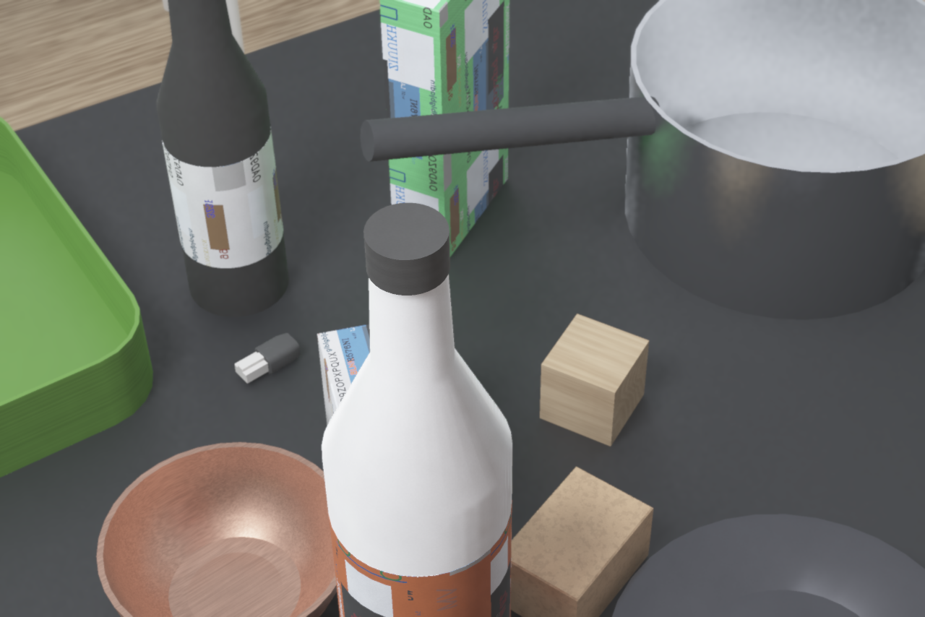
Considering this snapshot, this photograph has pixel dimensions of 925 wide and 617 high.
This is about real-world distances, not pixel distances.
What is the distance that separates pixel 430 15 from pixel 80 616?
0.360m

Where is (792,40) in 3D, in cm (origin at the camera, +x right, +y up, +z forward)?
(21.2, 17.2, 105.6)

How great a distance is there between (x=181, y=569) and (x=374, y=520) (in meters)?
0.235

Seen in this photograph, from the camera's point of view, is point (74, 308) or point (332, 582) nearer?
point (332, 582)

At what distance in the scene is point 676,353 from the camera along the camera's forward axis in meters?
0.946

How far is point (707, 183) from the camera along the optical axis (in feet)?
3.002

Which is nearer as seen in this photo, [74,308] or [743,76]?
[74,308]

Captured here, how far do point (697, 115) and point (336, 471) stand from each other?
1.722ft

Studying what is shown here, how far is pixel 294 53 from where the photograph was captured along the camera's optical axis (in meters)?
1.156

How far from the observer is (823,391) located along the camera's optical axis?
36.36 inches

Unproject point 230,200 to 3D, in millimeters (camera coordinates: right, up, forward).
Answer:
(-128, 60, 909)

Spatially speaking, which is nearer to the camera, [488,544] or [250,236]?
[488,544]

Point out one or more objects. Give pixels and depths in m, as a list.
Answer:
- box (578, 549): 0.799 m
- bottle (417, 446): 0.618 m

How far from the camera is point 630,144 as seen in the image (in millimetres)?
983

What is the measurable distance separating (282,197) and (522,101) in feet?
0.598

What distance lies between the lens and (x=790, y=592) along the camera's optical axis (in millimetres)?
823

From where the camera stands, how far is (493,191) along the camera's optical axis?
1.040 m

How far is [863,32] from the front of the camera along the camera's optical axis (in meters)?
1.033
